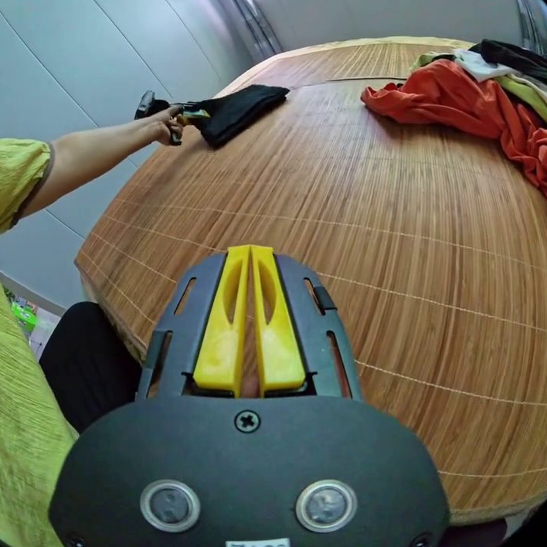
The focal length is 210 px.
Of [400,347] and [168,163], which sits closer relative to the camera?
[400,347]

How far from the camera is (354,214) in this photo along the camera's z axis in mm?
366

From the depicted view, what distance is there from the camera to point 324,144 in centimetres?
49.3

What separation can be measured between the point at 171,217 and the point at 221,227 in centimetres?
22.4

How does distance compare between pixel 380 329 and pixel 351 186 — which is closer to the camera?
pixel 380 329

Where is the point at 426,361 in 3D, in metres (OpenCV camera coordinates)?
(0.195, 0.112, 0.224)

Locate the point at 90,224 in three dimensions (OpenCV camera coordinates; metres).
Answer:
(-1.610, -0.410, 1.429)

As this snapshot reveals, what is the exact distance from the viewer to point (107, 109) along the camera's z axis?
1.166m

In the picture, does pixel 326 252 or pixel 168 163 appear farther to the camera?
pixel 168 163

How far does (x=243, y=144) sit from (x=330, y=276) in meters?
0.567

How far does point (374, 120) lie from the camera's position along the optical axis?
47.3 centimetres

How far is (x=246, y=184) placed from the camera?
1.730ft

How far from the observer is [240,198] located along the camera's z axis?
19.92 inches

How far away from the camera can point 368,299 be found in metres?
0.292

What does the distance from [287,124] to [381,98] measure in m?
0.317

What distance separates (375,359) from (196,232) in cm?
46.4

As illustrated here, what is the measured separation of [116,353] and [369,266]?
0.693m

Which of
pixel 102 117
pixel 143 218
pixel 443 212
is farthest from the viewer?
pixel 102 117

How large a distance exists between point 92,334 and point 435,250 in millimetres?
881

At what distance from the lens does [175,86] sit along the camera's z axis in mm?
1576

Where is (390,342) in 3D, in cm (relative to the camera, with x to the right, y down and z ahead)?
(15.3, 9.1, 25.4)

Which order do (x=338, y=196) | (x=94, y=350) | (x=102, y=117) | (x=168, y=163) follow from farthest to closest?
1. (x=102, y=117)
2. (x=168, y=163)
3. (x=94, y=350)
4. (x=338, y=196)

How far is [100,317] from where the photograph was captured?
567 millimetres
